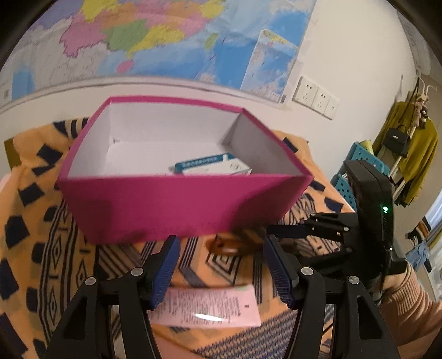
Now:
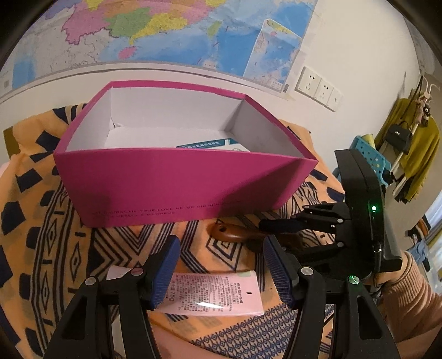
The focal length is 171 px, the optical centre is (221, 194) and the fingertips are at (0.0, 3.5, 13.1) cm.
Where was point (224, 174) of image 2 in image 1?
[222, 196]
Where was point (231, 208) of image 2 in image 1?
[230, 224]
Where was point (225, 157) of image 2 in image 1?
[223, 180]
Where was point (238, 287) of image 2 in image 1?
[236, 300]
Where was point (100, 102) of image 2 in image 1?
[99, 119]
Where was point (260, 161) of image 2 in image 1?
[257, 181]
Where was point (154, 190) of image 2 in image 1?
[155, 212]
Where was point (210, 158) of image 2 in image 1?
[208, 182]
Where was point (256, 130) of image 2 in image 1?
[253, 143]
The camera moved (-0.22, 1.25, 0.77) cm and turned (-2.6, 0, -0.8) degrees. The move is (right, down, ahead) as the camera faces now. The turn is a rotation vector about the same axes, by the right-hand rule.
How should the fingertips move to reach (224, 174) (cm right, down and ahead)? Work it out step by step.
Match in image 1: (222, 196)
Lens distortion: small
Without the rotation = (222, 196) rotated by (2.6, 0, 0.8) degrees = (222, 188)
Shift in y = 188 - 174 = 14 px
Pixels from centre = 188 - 194 = -6 px
Depth = (focal length * move down - pixels from centre * move ahead) / shift = (171 * 1.25 - (-6) * 0.77) / 14 = (213.75 - (-4.62)) / 14 = 218.37 / 14 = 15.6 cm
Right of the camera = (x - centre x) * depth / focal length = (224 - 221) * 15.6 / 171 = 0.3 cm
Down from the camera = (y - centre y) * depth / focal length = (174 - 194) * 15.6 / 171 = -1.8 cm
Offset = (right, down, depth) - fingertips = (0.3, -1.8, 15.6) - (0.0, 3.5, 13.1) = (0.3, -5.3, 2.5) cm
Between the fingers? no
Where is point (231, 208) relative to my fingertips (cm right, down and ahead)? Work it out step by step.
Match in image 1: (230, 224)
Lens distortion: small
Without the rotation = (230, 224) rotated by (2.6, 0, 0.8) degrees = (230, 216)
Shift in y = 216 - 208 = 8 px, too small to triangulate
Estimated depth: about 21.7 cm
Right of the camera = (x - centre x) * depth / focal length = (231 - 221) * 21.7 / 171 = 1.3 cm
Down from the camera = (y - centre y) * depth / focal length = (208 - 194) * 21.7 / 171 = 1.8 cm
Offset = (right, down, depth) - fingertips = (1.3, 1.8, 21.7) - (0.0, 3.5, 13.1) = (1.3, -1.7, 8.6) cm
Between the fingers? no
